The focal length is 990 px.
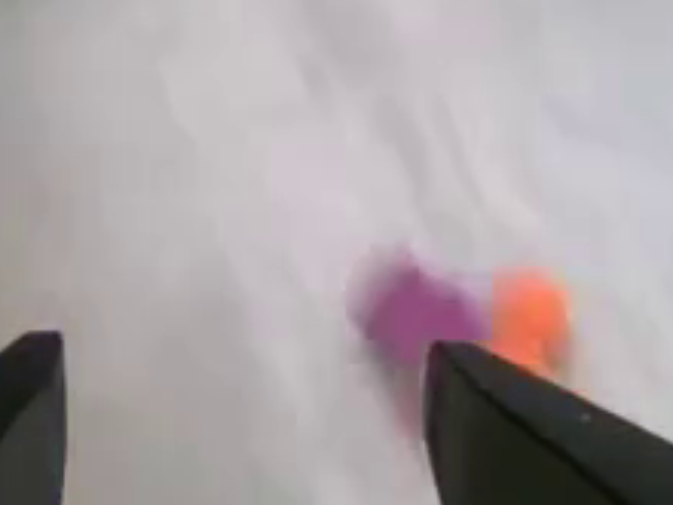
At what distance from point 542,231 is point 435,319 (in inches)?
1.35

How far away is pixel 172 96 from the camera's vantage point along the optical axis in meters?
0.27

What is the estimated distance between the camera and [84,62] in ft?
0.94

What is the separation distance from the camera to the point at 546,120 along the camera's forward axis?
25.2 centimetres

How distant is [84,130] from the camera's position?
0.27 meters

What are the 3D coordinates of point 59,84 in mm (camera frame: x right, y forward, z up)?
(-83, 283, 50)

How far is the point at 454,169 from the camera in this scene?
24.7cm

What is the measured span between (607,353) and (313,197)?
0.08 metres

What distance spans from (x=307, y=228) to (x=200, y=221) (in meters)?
0.03

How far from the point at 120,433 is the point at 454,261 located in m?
0.09

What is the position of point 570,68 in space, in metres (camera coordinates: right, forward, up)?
(0.057, 0.260, 0.046)

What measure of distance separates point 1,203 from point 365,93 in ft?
0.34

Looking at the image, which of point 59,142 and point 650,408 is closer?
point 650,408

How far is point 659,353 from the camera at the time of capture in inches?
8.36

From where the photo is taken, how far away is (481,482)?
93 millimetres

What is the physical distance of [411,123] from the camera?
0.840ft

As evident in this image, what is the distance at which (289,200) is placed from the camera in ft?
0.81

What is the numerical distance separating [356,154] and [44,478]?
172 millimetres

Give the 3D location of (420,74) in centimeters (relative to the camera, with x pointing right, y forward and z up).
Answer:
(2.1, 26.5, 4.7)
